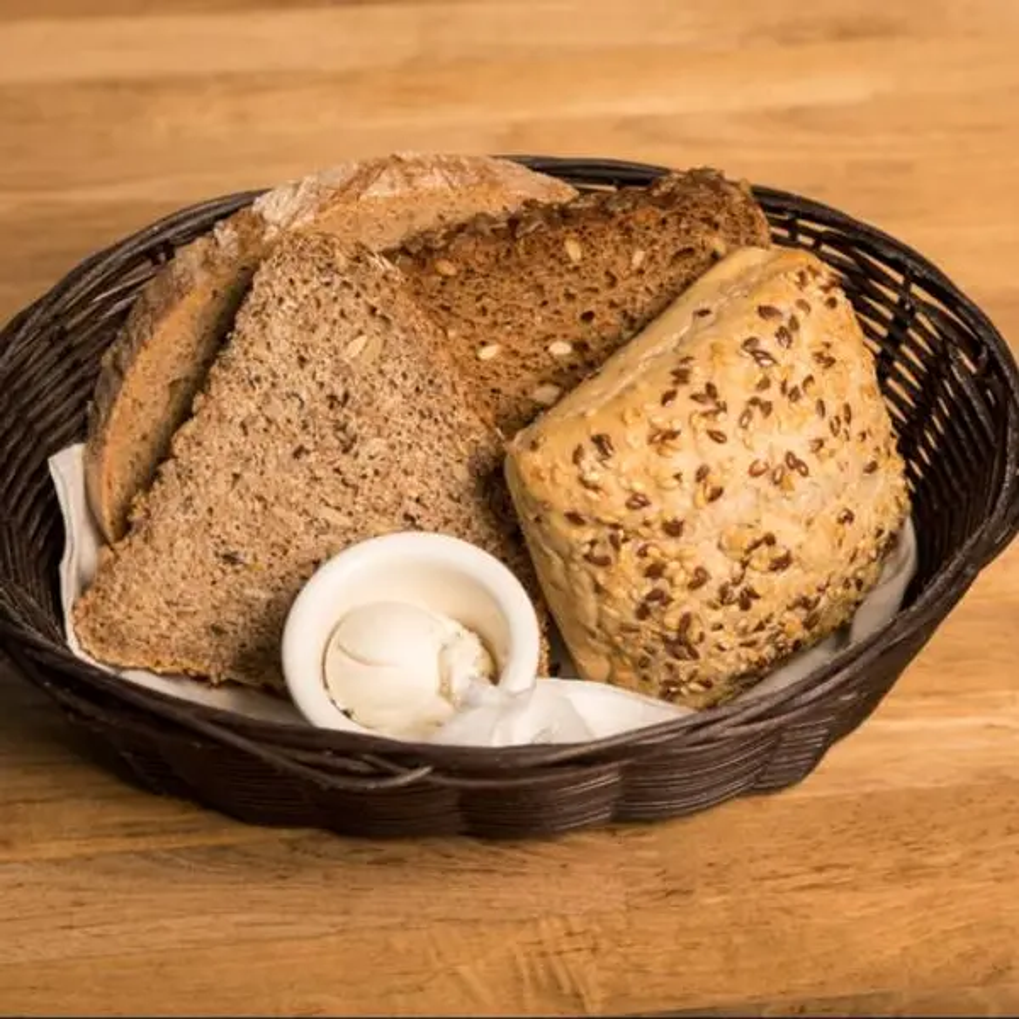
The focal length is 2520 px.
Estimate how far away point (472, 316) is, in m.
0.626
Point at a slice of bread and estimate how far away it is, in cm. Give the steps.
Pixel: (225, 279)
Endpoints: (85, 445), (483, 157)
Size in pixels = sqrt((483 - 85)**2 + (445 - 157)**2) = 491 px
Real size ~ 12.3 cm
Depth = focal length * real size / size in pixels = 2520 * 12.3 / 491 = 63.1 cm
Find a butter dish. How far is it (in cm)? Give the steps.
Pixel: (408, 634)
Endpoints: (282, 664), (530, 607)
Size in pixels = sqrt((530 - 282)**2 + (664 - 607)**2) = 254 px
Real size ~ 5.8 cm
Depth = focal length * real size / size in pixels = 2520 * 5.8 / 254 = 57.5 cm
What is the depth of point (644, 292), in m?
0.628
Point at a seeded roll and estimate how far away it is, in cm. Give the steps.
Pixel: (714, 486)
Endpoints: (612, 683), (826, 269)
Size in pixels = sqrt((826 - 612)**2 + (683 - 269)**2) = 466 px
Real size ~ 10.9 cm
Depth = focal length * real size / size in pixels = 2520 * 10.9 / 466 = 58.9 cm
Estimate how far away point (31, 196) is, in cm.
80.0
